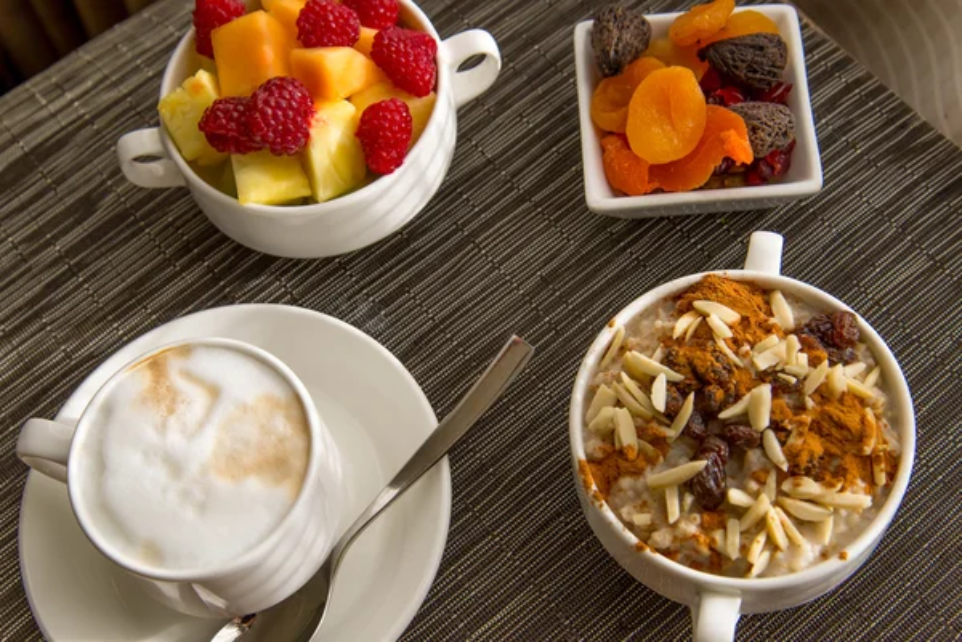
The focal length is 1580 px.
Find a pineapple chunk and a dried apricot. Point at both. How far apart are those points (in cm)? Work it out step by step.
Pineapple chunk: at (334, 151), depth ≈ 51.4 cm
Dried apricot: at (707, 153), depth ≈ 54.5 cm
Offset in the image plane ≈ 12.6 cm
Depth offset = 54.5 - 51.4 = 3.1 cm
Total distance = √(offset in the image plane² + depth offset²) = √(12.6² + 3.1²) = 13.0 cm
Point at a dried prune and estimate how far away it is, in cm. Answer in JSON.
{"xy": [749, 60], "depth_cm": 55.7}
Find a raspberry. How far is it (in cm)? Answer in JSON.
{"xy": [281, 116], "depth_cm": 49.8}
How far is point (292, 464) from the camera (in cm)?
46.1
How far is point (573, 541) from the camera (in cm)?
52.3
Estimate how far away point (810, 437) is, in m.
0.473
